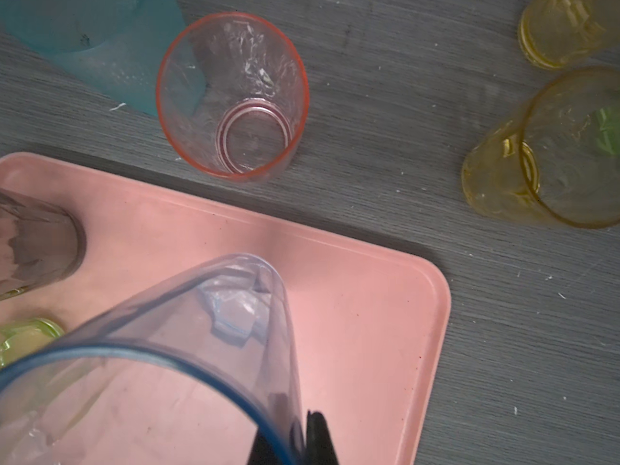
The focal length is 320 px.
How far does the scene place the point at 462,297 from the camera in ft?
0.872

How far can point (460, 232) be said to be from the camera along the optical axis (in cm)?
26.7

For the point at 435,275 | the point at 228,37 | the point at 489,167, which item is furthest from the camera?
the point at 435,275

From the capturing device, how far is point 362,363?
263mm

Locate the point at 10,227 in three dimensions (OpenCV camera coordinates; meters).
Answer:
(-0.174, -0.003, 0.186)

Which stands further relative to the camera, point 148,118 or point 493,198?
point 148,118

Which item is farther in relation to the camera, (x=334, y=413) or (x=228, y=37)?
(x=334, y=413)

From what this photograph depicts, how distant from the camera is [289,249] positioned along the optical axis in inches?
10.34

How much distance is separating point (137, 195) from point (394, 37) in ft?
0.796

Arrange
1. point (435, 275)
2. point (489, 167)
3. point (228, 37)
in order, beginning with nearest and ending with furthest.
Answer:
1. point (228, 37)
2. point (489, 167)
3. point (435, 275)

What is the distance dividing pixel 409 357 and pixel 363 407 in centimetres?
5.5

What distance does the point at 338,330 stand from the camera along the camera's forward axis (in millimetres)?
263

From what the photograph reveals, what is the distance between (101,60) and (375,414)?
28.9cm

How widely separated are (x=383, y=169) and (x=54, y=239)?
248mm

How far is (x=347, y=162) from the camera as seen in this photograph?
0.267 meters

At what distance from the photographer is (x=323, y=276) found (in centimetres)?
26.3

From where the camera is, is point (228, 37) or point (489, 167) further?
point (489, 167)

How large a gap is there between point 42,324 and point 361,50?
1.071 feet

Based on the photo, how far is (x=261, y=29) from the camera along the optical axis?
18.1 cm

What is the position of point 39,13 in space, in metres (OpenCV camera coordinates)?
(-0.125, -0.095, 0.151)

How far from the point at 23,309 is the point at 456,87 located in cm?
39.4

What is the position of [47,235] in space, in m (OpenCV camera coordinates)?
(-0.177, 0.002, 0.215)

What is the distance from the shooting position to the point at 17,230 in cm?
19.2
